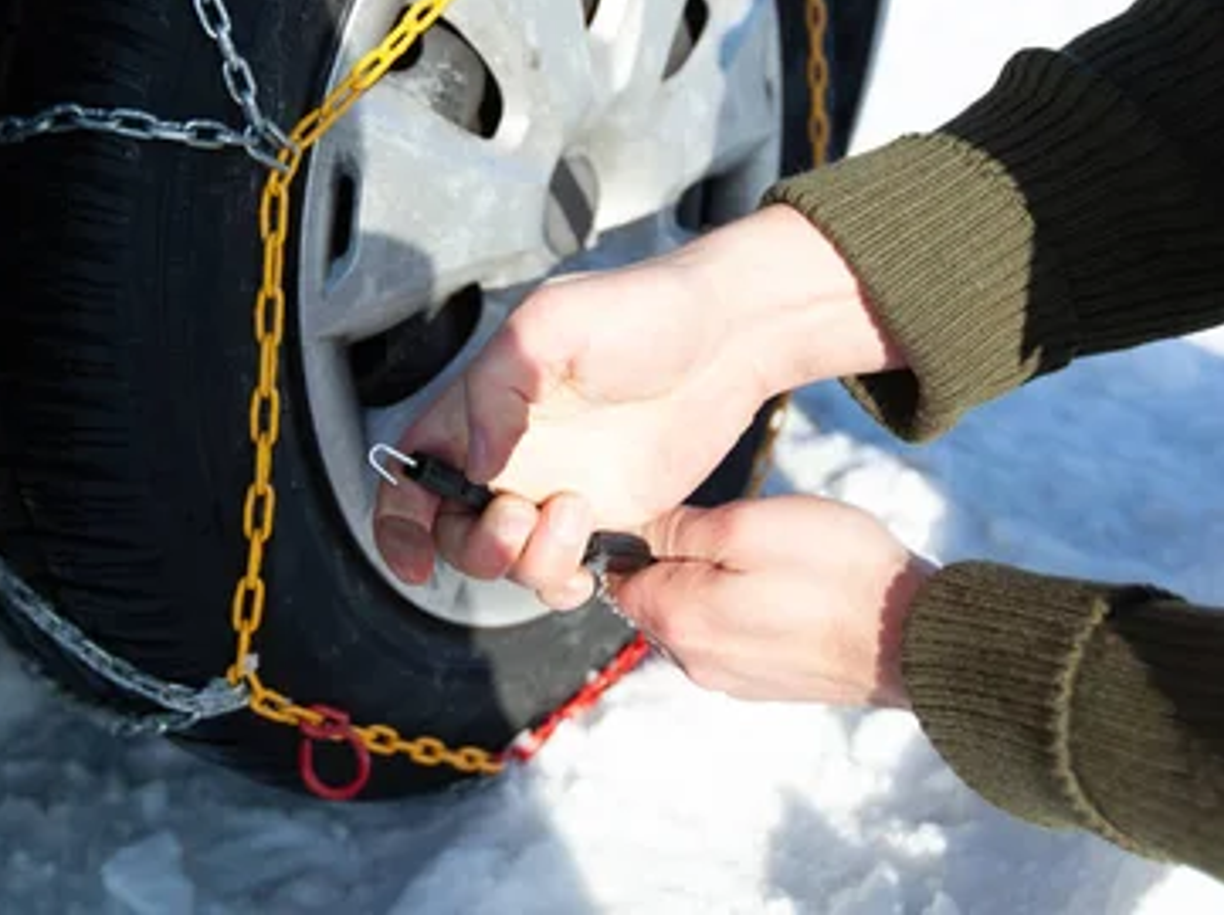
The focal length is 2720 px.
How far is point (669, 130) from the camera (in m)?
1.35
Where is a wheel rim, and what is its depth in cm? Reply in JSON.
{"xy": [527, 127], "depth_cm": 125.2}
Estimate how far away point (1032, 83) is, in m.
1.15
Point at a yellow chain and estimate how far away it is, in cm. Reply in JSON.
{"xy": [283, 221], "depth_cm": 111.2}
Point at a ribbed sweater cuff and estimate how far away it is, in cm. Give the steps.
Position in the image: (940, 276)
Endpoints: (876, 150), (998, 394)
Apparent size = √((998 − 876)² + (394 − 150)²) = 273 px
Actual size ≈ 11.4 cm
Depth = focal length × actual size ÷ apparent size = 2720 × 11.4 ÷ 273 = 113.6 cm
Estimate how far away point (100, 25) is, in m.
1.06
